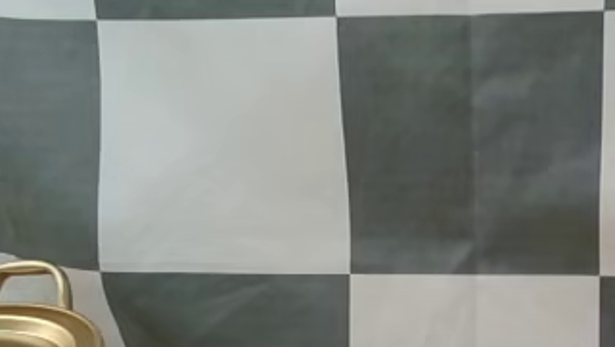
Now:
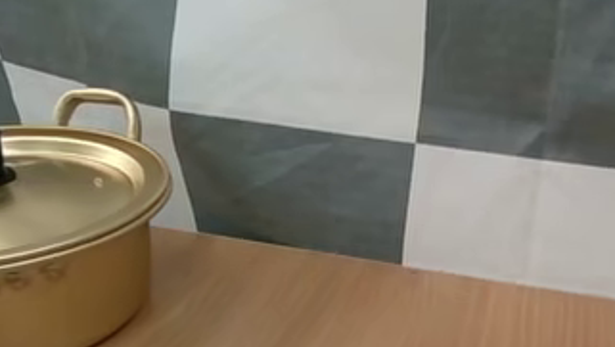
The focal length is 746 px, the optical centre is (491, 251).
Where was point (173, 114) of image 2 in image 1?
[105, 275]
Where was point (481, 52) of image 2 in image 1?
[403, 180]
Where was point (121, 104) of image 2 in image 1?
[50, 273]
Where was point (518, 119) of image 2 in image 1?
[447, 239]
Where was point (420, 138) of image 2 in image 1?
[354, 269]
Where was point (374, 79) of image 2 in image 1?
[302, 217]
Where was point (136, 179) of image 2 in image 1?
out of view
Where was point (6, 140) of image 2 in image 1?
out of view
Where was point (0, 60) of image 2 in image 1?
out of view
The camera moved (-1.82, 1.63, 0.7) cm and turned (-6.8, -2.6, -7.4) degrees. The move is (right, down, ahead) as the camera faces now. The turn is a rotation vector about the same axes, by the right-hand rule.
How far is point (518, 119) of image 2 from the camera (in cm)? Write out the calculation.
Same point in image 1: (447, 239)
Lens distortion: small
With the camera's turn undone = (447, 239) rotated by (6.8, 2.6, 7.4) degrees = (488, 147)
Disparity in x = 488 - 518 = -30 px
Pixels from centre = 488 - 491 = -3 px
Depth = (focal length × move right - pixels from centre × move ahead) / disparity = (746 × (-1.82) - (-3) × 0.7) / (-30) = (-1357.72 - (-2.1)) / (-30) = -1355.62 / (-30) = 45.2 cm
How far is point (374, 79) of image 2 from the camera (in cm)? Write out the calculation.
Same point in image 1: (302, 217)
Lens distortion: small
With the camera's turn undone = (302, 217) rotated by (6.8, 2.6, 7.4) degrees = (347, 106)
Disparity in x = 347 - 374 = -27 px
Pixels from centre = 347 - 491 = -144 px
Depth = (focal length × move right - pixels from centre × move ahead) / disparity = (746 × (-1.82) - (-144) × 0.7) / (-27) = (-1357.72 - (-100.8)) / (-27) = -1256.92 / (-27) = 46.6 cm
